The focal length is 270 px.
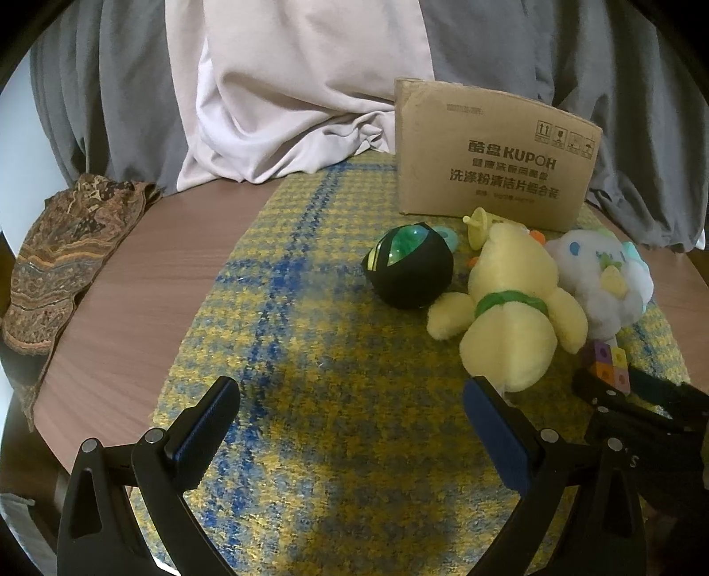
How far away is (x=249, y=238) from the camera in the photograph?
29.1 cm

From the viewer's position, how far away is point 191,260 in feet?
0.932

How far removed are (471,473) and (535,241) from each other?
15.5 cm

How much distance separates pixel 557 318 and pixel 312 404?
0.162 meters

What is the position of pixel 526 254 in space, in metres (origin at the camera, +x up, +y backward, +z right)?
(0.030, -0.149, 0.115)

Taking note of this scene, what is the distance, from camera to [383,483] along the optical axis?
12.3cm

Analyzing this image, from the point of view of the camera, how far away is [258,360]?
0.183 m

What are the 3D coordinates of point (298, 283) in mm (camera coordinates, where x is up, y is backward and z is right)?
(15, -232, -45)

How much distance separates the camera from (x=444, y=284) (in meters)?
0.177

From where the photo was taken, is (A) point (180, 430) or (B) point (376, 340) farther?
(B) point (376, 340)

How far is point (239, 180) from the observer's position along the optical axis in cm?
42.9

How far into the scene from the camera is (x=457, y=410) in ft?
0.482

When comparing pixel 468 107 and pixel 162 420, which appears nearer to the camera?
pixel 162 420

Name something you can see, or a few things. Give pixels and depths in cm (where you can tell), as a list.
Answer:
- coloured block cube (609, 361)
- yellow-blue mat (336, 336): 19.2 cm
- white plush (598, 274)
- cardboard box (493, 153): 21.6 cm
- yellow plush (509, 310): 13.5 cm
- black-green ball (409, 270): 16.7 cm

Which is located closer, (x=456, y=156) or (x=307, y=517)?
(x=307, y=517)

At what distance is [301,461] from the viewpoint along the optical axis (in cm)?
13.4

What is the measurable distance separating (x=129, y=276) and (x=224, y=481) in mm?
315

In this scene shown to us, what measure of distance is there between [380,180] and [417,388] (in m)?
0.310
